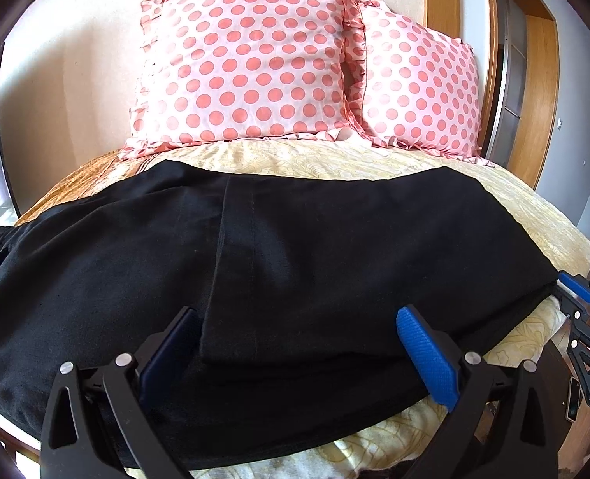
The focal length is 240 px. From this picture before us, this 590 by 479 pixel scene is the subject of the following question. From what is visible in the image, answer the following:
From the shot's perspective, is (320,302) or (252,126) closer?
(320,302)

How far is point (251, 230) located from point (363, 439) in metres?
0.136

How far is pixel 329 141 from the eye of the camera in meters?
0.438

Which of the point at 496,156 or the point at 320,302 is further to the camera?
the point at 496,156

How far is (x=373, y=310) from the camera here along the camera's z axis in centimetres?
11.6

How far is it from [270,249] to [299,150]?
279mm

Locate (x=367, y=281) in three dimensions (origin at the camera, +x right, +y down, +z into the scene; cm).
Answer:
(4.2, 2.4, 13.2)

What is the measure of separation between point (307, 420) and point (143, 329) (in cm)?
9.1

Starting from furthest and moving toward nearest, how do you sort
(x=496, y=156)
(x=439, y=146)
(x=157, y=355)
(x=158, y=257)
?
(x=496, y=156) > (x=439, y=146) > (x=158, y=257) > (x=157, y=355)

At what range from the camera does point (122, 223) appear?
0.164 m

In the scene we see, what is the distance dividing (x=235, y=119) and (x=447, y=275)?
417 mm

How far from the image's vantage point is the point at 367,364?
0.314 ft

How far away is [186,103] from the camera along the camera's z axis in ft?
1.176

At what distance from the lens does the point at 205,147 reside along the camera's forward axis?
38.3cm

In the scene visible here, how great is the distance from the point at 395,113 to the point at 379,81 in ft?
0.280

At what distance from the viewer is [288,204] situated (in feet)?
0.612

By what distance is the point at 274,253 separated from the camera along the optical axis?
0.468 feet

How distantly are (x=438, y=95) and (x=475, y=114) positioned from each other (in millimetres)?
161

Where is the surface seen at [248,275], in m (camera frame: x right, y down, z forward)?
(-0.026, 0.019, 0.128)

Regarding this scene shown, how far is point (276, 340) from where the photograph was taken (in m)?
0.099

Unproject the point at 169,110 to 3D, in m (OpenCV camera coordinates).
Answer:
(-0.238, -0.244, 0.358)

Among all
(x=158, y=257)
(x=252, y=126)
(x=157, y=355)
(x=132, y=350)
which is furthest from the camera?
(x=252, y=126)
